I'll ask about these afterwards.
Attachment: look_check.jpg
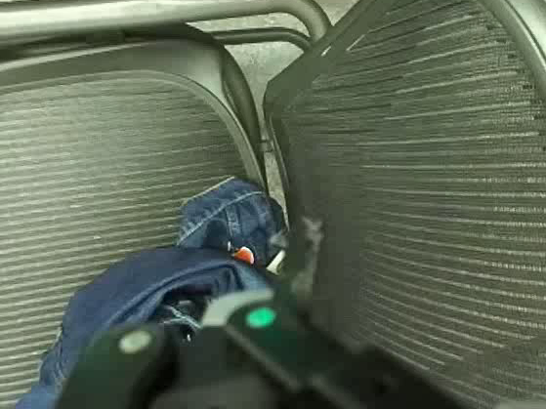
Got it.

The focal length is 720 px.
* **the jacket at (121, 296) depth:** 77 cm
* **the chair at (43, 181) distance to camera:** 89 cm
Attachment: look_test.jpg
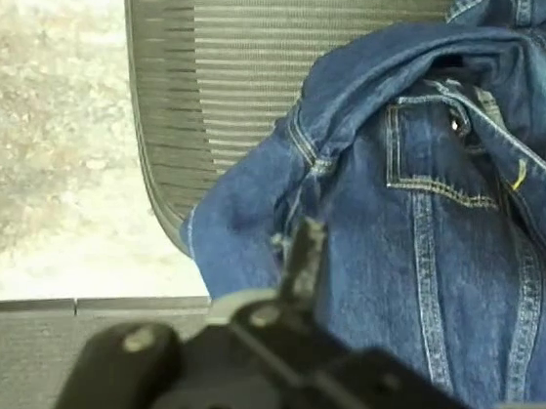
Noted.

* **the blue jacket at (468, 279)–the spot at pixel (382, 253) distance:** 6 cm
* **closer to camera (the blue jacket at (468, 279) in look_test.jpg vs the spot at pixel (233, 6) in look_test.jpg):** the blue jacket at (468, 279) in look_test.jpg
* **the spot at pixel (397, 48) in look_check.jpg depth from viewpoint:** 56 cm
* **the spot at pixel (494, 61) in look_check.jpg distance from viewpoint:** 45 cm
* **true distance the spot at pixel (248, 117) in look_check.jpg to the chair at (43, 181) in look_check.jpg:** 25 cm
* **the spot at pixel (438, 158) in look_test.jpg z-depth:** 49 cm
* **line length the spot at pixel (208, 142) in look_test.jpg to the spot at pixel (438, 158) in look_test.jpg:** 33 cm
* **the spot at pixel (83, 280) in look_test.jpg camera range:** 139 cm
